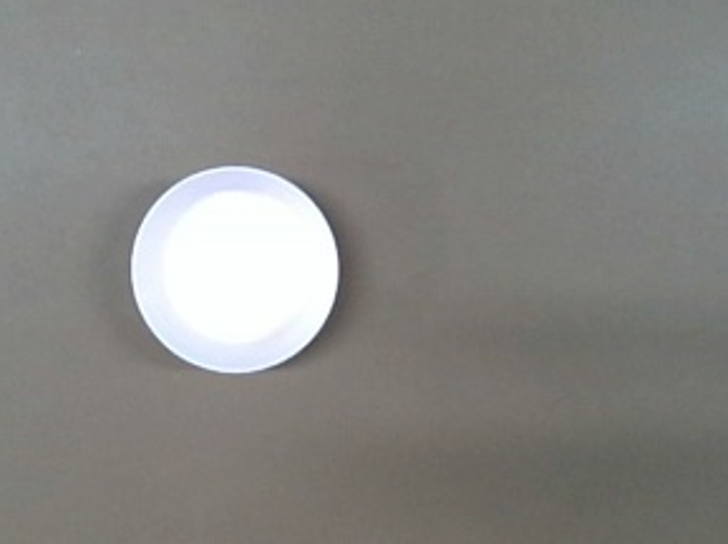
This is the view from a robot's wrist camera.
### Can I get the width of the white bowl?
0.125 m

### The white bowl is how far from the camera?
0.604 m

